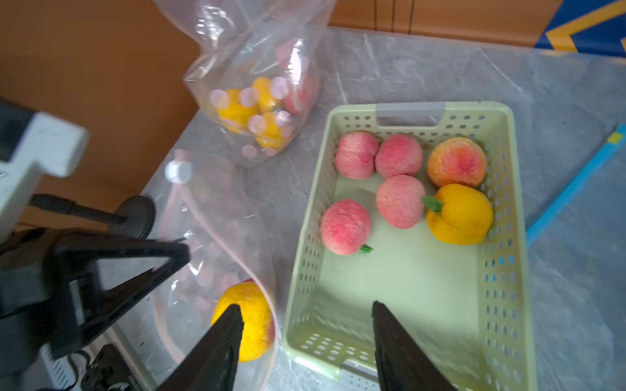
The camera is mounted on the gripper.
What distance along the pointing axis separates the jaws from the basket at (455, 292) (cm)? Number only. 12.5
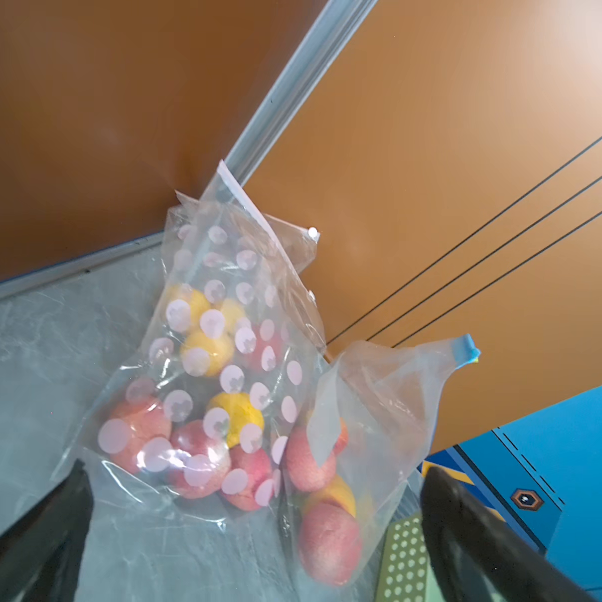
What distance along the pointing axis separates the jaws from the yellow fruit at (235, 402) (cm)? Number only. 18.9
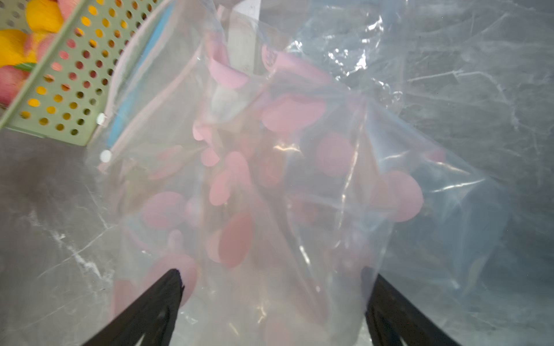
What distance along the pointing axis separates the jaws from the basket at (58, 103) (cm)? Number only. 17.2
